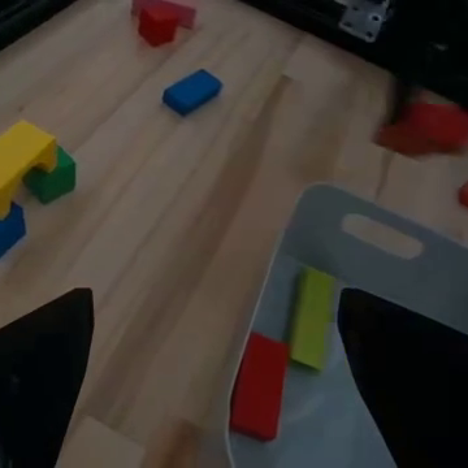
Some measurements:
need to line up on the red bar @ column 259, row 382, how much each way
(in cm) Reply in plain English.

Needs 3.8 centimeters to the right and 11.7 centimeters down to point at the red bar @ column 259, row 382.

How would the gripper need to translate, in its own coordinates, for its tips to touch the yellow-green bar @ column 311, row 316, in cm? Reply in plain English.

8.1 centimeters to the right, 9.8 centimeters down and 16.3 centimeters forward, gripper frame.

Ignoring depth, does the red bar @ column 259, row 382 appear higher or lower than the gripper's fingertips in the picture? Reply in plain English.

The red bar @ column 259, row 382 is lower in the picture.

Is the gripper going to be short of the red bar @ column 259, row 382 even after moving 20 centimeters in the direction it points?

no

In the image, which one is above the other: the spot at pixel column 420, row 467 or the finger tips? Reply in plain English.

In the image, the finger tips are above the spot at pixel column 420, row 467.

